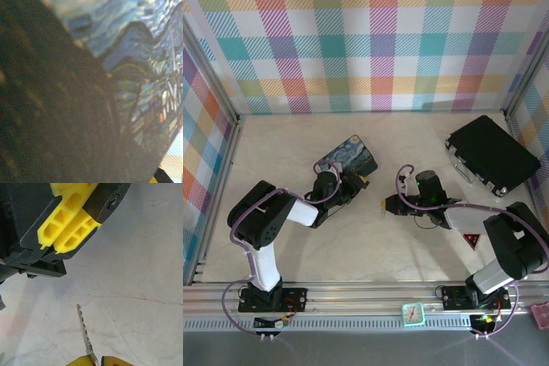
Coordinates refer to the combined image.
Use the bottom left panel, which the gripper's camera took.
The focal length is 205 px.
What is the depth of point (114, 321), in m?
0.19
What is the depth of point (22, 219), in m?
0.12
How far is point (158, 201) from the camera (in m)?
0.17
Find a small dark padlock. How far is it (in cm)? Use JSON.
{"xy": [110, 195], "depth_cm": 12.4}
